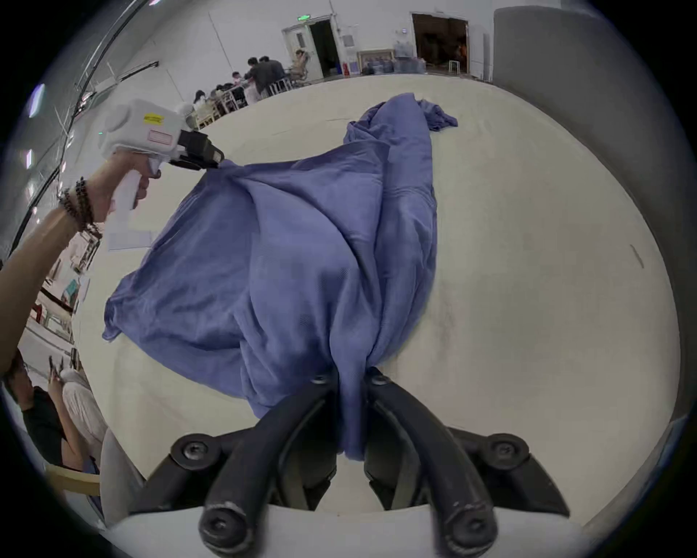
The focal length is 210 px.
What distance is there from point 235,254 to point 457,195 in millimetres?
206

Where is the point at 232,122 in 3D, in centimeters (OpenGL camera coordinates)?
(-49.8, 67.5, -62.5)

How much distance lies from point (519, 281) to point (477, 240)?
4.8 centimetres

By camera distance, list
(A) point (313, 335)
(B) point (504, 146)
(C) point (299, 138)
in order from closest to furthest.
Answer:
(A) point (313, 335)
(B) point (504, 146)
(C) point (299, 138)

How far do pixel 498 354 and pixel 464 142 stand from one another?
281mm

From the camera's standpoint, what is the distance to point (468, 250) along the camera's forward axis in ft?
0.47

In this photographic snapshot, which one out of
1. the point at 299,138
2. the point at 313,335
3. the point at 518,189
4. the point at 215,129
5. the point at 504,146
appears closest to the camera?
the point at 313,335

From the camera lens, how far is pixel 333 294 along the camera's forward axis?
102 mm

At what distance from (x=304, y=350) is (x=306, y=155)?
269 millimetres

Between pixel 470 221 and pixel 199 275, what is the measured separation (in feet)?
0.76

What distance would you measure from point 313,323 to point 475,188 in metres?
0.20

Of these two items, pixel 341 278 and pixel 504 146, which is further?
pixel 504 146

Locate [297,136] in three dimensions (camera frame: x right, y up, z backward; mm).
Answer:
(-94, 261, -312)

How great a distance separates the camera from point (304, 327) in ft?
0.32

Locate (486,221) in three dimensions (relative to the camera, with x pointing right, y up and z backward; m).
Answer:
(0.123, 0.051, -0.152)

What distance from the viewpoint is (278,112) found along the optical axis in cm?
47.8

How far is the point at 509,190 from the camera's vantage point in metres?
0.17

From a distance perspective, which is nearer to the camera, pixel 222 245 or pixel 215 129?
pixel 222 245

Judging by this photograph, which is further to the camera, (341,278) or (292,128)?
(292,128)

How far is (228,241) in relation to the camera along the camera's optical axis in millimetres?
147

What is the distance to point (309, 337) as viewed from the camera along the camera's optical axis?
9.9cm

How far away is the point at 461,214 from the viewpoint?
16.1cm

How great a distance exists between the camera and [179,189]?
0.34m
